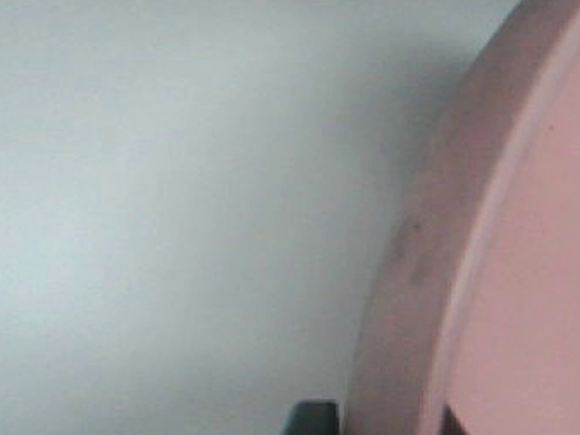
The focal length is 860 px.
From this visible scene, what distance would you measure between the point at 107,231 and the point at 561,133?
106 millimetres

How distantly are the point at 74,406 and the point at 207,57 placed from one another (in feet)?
0.282

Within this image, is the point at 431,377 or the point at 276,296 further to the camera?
the point at 276,296

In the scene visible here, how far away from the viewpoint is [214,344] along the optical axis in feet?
0.710

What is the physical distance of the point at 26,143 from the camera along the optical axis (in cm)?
18.5

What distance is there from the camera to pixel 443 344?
8.7 centimetres

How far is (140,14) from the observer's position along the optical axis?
19.6 centimetres

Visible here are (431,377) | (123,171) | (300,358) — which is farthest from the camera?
(300,358)

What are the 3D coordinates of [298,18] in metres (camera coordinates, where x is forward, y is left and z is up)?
(0.221, -0.002, 0.051)

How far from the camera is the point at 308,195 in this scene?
229mm

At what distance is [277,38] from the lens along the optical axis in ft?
0.715

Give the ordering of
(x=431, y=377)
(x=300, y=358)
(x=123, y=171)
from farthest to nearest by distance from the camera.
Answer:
(x=300, y=358)
(x=123, y=171)
(x=431, y=377)

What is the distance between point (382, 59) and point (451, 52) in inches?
1.04

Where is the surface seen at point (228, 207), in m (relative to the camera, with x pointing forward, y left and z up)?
(0.215, 0.015, 0.003)

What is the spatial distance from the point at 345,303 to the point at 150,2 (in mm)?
95

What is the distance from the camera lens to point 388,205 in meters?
0.244

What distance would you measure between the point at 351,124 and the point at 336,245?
33mm

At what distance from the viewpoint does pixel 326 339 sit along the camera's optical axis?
236 millimetres

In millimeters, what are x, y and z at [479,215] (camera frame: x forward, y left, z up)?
(88, -20, 0)

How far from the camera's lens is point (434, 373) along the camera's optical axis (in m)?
0.087

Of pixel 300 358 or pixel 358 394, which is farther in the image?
pixel 300 358

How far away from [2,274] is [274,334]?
0.072 meters

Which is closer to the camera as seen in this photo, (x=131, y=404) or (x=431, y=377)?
(x=431, y=377)
